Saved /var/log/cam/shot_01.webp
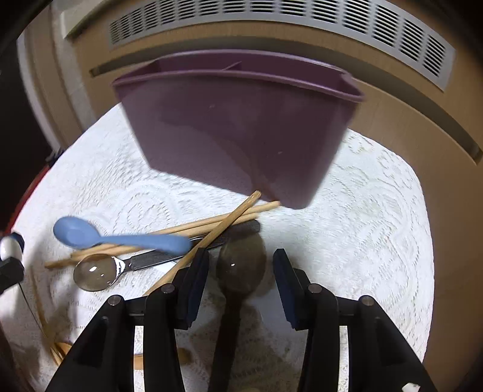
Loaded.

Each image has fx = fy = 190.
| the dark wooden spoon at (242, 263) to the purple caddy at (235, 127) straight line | 0.091 meters. |
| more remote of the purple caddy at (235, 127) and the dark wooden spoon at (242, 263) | The dark wooden spoon. |
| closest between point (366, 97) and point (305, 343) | Point (305, 343). |
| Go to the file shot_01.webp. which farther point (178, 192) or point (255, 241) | Point (178, 192). |
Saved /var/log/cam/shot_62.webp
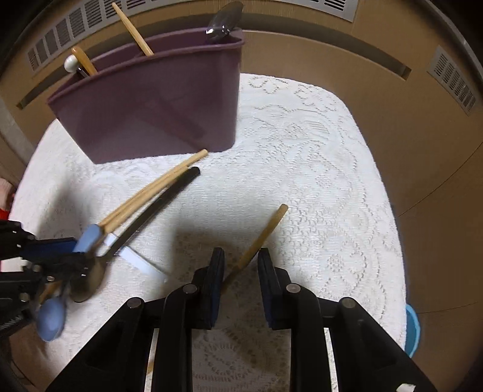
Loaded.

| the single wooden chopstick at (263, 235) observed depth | 0.139 meters. |
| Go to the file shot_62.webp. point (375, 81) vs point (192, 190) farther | Point (375, 81). |
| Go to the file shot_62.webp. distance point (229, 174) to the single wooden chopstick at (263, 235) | 0.062 meters. |
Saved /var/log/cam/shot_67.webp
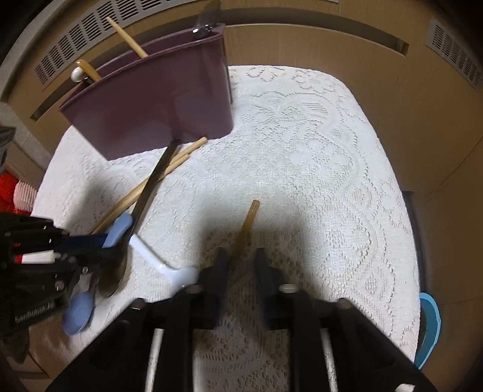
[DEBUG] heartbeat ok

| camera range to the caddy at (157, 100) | 0.129 meters. |
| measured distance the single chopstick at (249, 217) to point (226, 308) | 0.071 meters. |
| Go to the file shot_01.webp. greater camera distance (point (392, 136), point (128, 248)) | Point (392, 136). |
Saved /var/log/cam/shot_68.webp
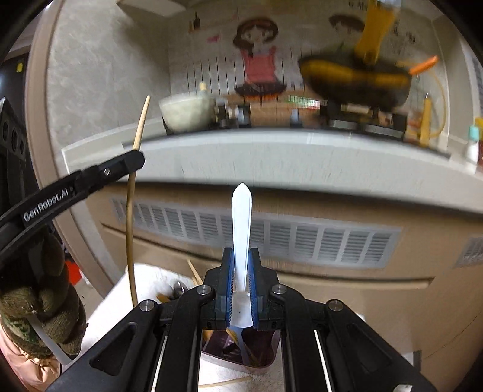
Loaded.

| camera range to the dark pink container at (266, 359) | 0.178 meters. |
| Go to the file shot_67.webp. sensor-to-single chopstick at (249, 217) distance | 0.142 meters. |
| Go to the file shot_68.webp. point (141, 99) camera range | 0.610 meters. |
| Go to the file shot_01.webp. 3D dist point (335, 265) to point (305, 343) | 0.063 meters. |
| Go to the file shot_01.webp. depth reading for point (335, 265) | 0.123 meters. |
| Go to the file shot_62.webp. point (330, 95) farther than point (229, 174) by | 0.070 meters. |
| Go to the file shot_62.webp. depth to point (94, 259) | 0.113 meters. |
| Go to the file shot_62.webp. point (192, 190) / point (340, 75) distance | 0.287 meters. |
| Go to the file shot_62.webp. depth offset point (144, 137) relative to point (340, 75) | -0.069 meters. |
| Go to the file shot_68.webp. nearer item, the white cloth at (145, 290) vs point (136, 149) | Point (136, 149). |
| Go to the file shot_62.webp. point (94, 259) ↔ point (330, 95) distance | 0.360 meters. |
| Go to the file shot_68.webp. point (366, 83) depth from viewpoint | 0.235 meters. |
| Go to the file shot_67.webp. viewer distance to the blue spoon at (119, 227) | 0.131 meters. |
